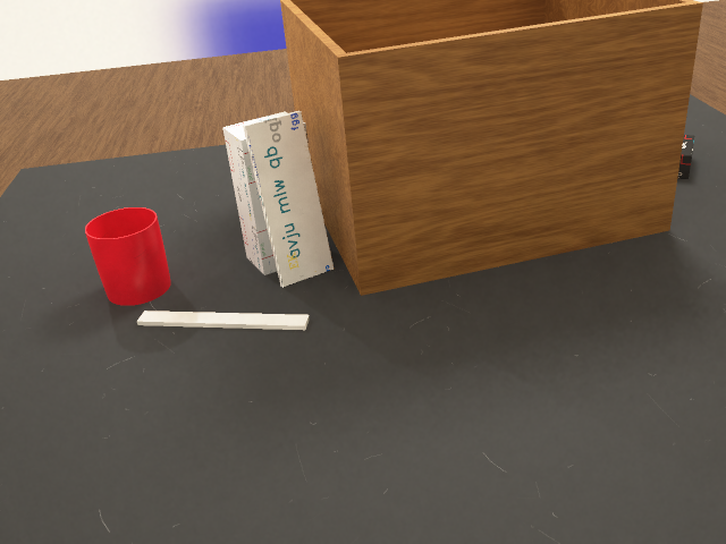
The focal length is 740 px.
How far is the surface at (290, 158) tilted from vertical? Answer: 11 degrees
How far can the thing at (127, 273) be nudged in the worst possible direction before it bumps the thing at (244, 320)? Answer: 16 millimetres
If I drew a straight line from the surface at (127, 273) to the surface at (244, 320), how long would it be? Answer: 92 millimetres
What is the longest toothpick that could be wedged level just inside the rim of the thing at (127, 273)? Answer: 48 millimetres
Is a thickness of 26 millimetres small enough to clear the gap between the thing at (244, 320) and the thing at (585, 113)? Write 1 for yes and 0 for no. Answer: 1
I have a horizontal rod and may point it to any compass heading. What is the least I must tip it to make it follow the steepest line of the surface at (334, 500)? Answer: 0 degrees
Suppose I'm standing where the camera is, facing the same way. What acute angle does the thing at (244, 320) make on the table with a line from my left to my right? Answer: 9 degrees
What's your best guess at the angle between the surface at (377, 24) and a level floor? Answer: 90 degrees
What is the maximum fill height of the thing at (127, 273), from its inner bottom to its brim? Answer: 49 millimetres
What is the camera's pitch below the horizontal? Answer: 30 degrees
